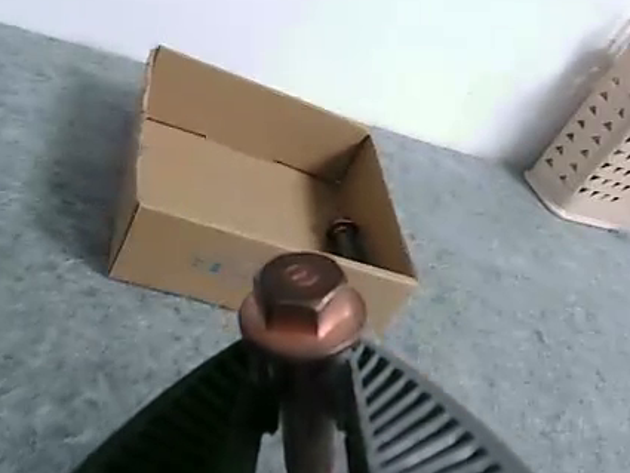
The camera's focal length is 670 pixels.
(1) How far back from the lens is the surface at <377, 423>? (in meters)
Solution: About 0.100 m.
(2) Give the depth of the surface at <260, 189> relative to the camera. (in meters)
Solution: About 0.442 m.
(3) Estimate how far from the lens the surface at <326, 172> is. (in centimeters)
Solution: About 48.2 cm.
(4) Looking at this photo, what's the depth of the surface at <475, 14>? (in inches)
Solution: About 22.0 in.
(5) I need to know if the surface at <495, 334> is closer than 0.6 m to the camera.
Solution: Yep.
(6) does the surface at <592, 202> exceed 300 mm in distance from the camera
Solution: Yep.
